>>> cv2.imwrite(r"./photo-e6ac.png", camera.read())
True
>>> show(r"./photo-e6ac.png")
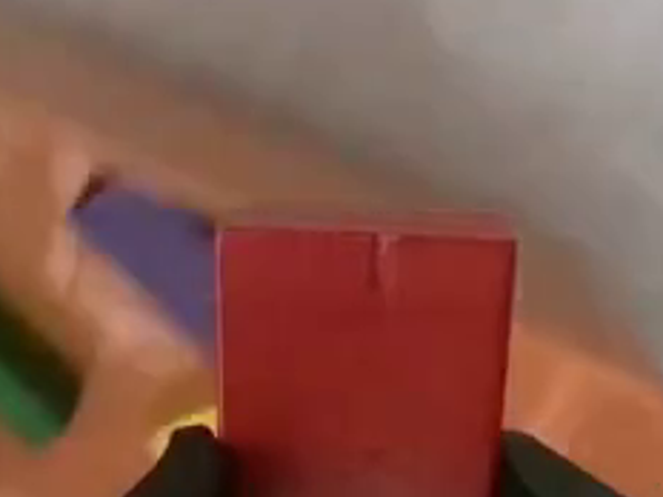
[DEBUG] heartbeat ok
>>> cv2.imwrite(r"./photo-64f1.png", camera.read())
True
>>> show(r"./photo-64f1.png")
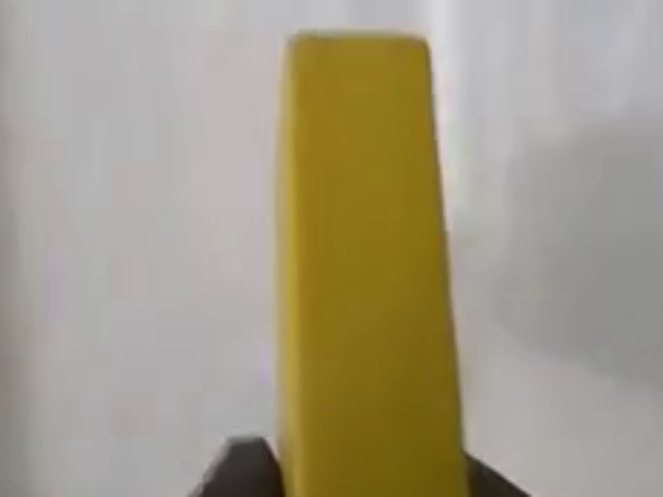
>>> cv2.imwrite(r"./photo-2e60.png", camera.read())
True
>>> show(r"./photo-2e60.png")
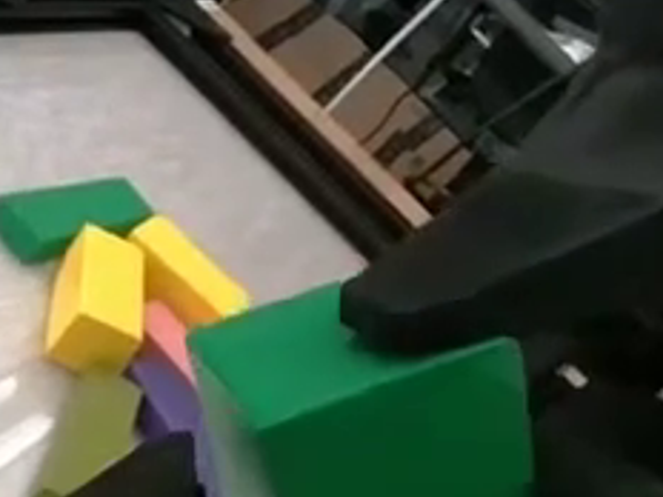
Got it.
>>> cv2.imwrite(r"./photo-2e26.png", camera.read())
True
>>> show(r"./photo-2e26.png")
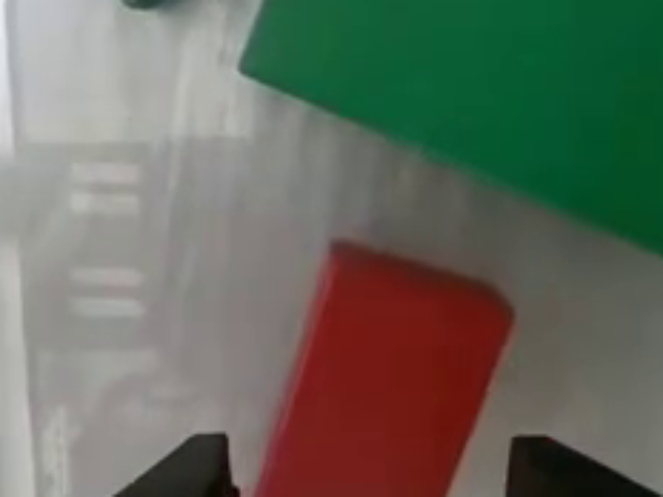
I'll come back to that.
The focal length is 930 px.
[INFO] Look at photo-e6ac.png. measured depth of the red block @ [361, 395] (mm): 94
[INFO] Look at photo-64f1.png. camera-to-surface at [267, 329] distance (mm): 244
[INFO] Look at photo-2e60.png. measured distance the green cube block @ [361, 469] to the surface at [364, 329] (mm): 16
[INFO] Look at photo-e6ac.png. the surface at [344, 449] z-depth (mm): 95
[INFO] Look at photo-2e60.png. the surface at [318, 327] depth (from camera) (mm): 109
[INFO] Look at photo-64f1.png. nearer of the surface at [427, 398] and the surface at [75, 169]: surface at [427, 398]
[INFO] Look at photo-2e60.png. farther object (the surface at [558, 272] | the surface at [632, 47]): surface at [632, 47]
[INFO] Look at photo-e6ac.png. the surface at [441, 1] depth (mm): 212
